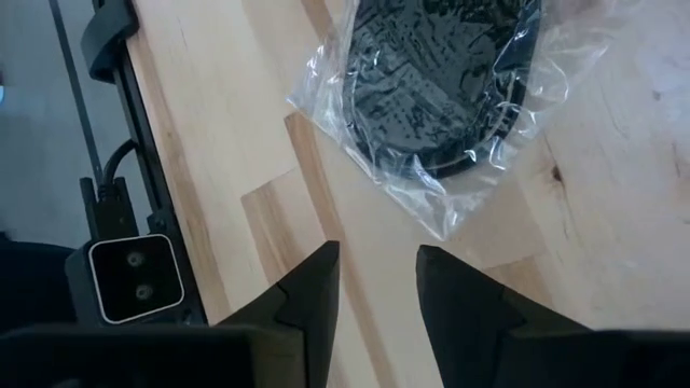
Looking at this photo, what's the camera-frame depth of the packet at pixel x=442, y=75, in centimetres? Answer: approx. 13.6cm
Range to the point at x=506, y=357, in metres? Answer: approx. 0.057m
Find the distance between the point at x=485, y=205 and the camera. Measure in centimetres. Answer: approx. 13.4cm
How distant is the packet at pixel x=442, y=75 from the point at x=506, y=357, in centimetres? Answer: approx. 10.9cm
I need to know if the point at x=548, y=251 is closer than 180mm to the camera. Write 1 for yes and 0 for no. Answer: 1
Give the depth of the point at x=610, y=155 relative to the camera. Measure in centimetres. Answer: approx. 11.6cm
